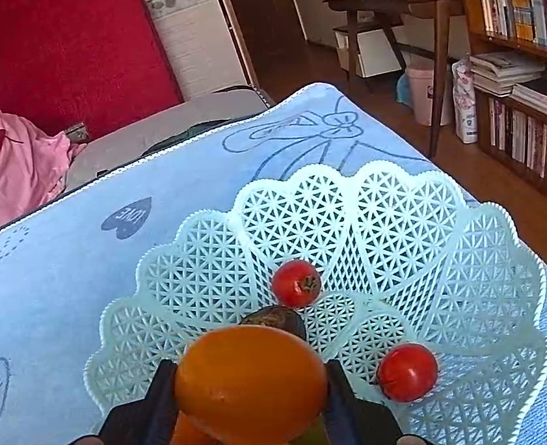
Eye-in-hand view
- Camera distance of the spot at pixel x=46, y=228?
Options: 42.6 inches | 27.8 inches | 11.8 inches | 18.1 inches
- 18.1 inches
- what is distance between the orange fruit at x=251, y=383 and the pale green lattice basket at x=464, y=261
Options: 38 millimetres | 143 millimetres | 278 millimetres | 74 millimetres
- 143 millimetres
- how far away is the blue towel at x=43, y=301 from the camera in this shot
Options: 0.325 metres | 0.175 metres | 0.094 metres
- 0.325 metres
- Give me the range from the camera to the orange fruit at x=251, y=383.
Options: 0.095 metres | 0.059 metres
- 0.095 metres
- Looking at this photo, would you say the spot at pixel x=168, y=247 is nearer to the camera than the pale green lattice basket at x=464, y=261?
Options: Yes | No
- No
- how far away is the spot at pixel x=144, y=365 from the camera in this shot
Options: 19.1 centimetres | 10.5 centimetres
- 19.1 centimetres
